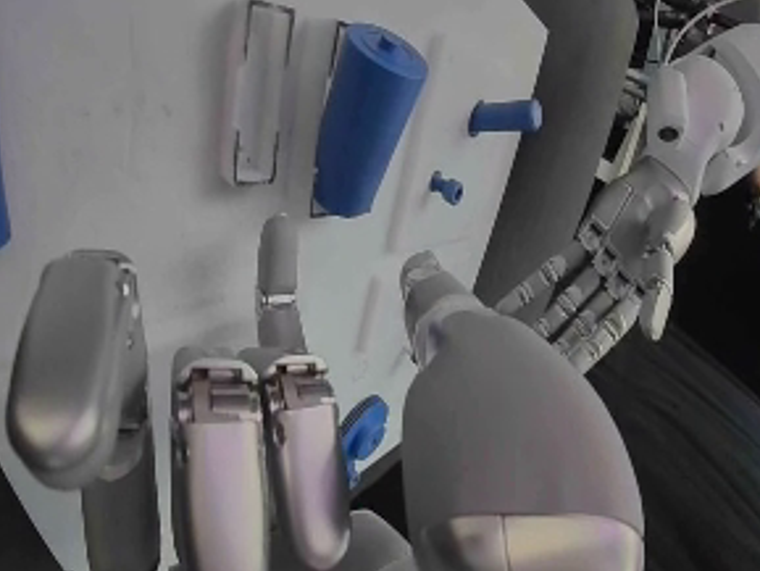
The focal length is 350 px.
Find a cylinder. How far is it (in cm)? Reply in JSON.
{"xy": [366, 117], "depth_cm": 12.3}
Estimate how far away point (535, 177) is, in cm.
36.6
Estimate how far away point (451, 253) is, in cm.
27.9
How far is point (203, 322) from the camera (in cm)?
15.6
